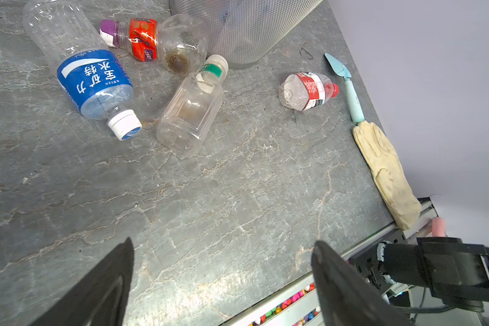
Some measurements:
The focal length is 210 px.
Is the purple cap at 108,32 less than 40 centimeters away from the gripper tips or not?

Yes.

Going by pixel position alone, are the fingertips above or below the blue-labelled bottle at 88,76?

Below.

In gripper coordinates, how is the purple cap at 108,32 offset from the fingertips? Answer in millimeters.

141 millimeters to the left; 76 millimeters up; 249 millimeters forward.

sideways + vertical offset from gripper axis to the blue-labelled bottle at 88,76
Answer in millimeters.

131 millimeters to the left; 41 millimeters up.

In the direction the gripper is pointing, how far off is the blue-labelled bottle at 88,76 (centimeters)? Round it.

16 centimeters.

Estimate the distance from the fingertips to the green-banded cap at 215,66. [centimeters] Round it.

28 centimeters.

